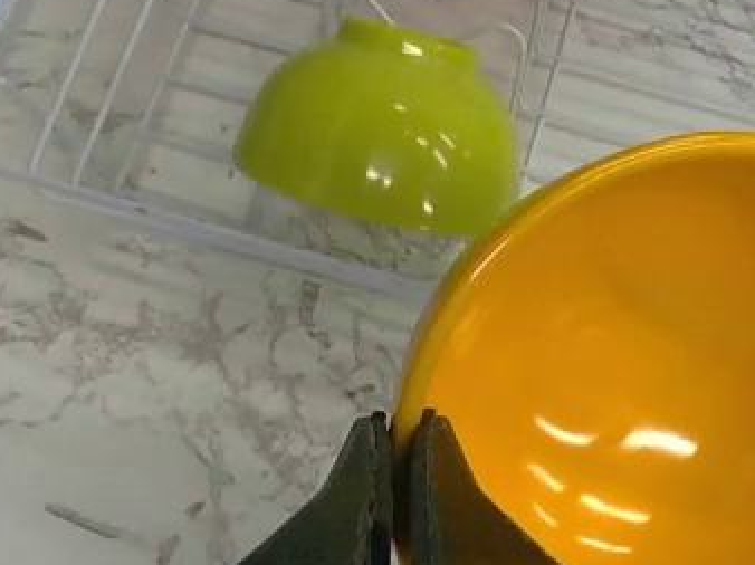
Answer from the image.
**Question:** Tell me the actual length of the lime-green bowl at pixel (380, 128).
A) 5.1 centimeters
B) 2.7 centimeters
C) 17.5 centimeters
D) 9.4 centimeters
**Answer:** D) 9.4 centimeters

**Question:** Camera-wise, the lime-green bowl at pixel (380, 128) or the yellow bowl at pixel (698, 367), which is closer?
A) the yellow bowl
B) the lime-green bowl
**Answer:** A) the yellow bowl

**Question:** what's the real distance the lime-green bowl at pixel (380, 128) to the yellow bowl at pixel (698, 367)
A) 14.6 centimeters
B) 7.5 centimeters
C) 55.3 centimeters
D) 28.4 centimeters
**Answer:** A) 14.6 centimeters

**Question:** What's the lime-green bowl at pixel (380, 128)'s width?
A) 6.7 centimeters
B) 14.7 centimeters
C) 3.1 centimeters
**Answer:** A) 6.7 centimeters

